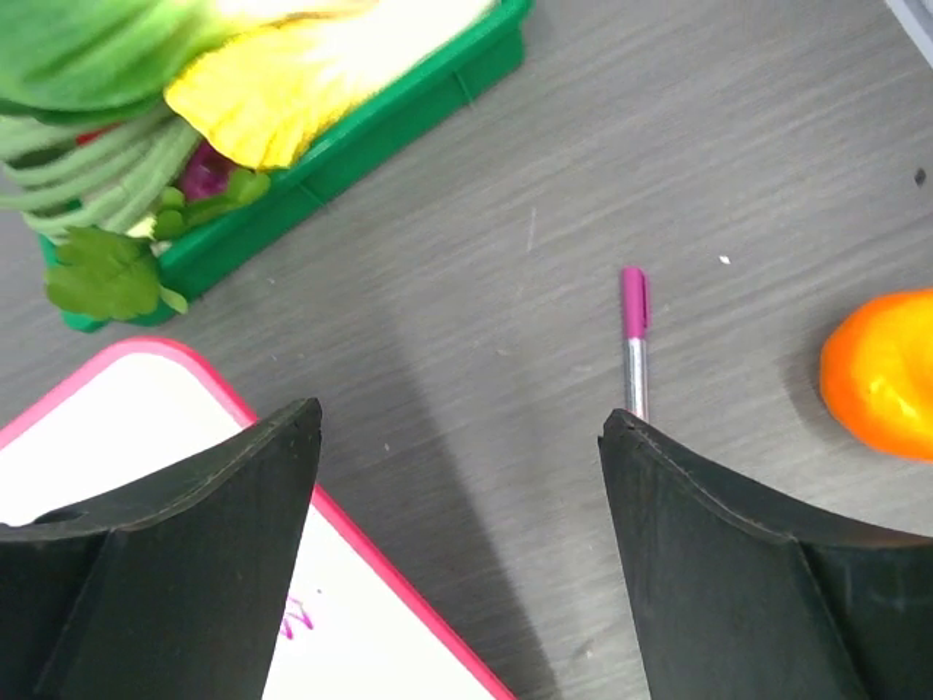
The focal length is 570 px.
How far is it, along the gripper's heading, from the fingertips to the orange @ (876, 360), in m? Close to 0.070m.
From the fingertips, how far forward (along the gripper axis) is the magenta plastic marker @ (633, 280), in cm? That'd be 16.0cm.
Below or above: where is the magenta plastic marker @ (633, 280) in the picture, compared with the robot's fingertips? In the picture, the magenta plastic marker @ (633, 280) is above the robot's fingertips.
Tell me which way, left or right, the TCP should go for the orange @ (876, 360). Hmm, right.
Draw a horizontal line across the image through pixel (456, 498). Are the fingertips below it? No.
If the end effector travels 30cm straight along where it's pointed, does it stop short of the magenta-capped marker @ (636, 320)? no
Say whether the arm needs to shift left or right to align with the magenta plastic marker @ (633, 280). Right!
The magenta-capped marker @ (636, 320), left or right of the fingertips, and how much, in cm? That's 9.8cm right.
